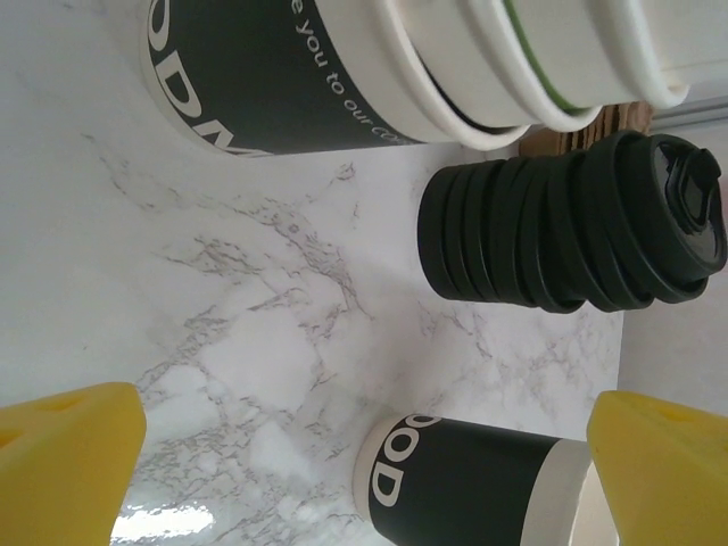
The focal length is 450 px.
| fingertip aim correction toward the cup at 438,480 | right by 3.2 centimetres, then down by 10.7 centimetres |
| the cup at 438,480 forward distance from tips along the approach axis | 5.9 centimetres |
